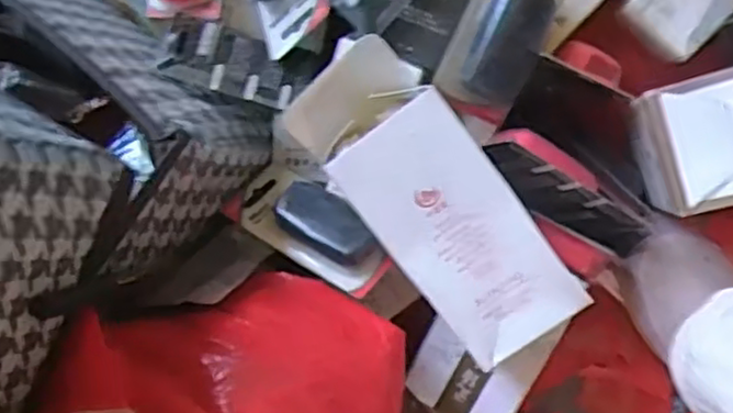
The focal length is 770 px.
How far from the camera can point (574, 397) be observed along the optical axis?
52.5 cm

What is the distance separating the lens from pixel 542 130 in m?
0.477

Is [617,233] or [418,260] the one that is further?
[617,233]

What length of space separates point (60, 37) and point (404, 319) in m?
0.262

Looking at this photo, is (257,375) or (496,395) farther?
(496,395)

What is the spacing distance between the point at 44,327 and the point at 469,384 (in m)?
0.251

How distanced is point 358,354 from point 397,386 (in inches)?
1.53

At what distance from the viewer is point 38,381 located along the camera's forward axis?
1.284 feet

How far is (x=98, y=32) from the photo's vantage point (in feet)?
1.491

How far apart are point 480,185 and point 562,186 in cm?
5.9

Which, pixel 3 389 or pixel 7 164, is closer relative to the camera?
pixel 7 164

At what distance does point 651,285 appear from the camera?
1.557 ft

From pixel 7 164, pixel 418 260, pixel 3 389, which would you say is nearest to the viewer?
pixel 7 164

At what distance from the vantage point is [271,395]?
1.230ft

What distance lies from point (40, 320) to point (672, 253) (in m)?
0.360

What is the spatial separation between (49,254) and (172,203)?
0.301ft

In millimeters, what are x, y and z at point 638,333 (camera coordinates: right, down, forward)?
(179, 84, 506)

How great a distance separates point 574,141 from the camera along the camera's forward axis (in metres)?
0.470

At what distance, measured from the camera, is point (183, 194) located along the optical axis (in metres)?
0.434

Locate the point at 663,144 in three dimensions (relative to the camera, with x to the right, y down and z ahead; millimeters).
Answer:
(155, -32, 400)

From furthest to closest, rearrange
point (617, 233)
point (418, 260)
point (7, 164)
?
point (617, 233)
point (418, 260)
point (7, 164)

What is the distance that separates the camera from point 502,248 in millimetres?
417

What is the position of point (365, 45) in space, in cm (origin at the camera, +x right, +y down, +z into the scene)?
(0.0, -8.8, 41.9)
